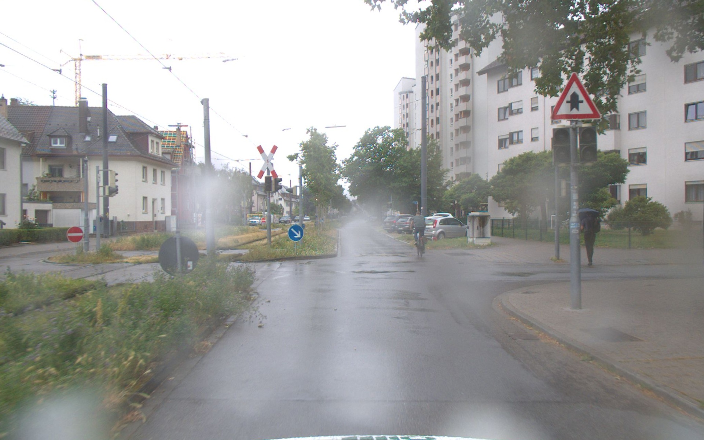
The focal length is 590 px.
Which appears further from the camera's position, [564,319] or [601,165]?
[601,165]

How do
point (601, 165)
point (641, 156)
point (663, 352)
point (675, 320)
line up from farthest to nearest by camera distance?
1. point (641, 156)
2. point (601, 165)
3. point (675, 320)
4. point (663, 352)

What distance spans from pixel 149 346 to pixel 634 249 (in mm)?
22592

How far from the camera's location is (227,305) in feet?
29.6

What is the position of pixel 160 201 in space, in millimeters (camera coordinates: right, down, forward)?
(-20069, -1428, 60232)

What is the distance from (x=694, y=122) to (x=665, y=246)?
76.0 feet

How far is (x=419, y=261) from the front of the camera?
2021 cm

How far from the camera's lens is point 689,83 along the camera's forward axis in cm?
4338

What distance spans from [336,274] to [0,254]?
1740cm

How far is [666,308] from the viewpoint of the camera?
30.8ft

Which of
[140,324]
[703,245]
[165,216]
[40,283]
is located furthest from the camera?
[165,216]

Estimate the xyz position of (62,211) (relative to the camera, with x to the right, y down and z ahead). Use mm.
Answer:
(-22801, -368, 45757)

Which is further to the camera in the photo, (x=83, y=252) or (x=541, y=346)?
(x=83, y=252)

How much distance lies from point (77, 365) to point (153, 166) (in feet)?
185

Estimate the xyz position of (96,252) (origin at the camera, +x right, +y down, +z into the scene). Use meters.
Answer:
(-9.94, 1.31, 22.56)

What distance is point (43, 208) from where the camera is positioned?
4393cm

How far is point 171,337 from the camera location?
19.5ft

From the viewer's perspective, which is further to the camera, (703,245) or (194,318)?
(703,245)

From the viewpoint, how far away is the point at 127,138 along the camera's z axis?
55.1 metres

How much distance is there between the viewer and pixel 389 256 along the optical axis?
76.6ft

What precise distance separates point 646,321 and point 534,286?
4.81 meters

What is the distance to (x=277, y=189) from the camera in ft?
72.8

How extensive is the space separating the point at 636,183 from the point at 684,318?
141 ft
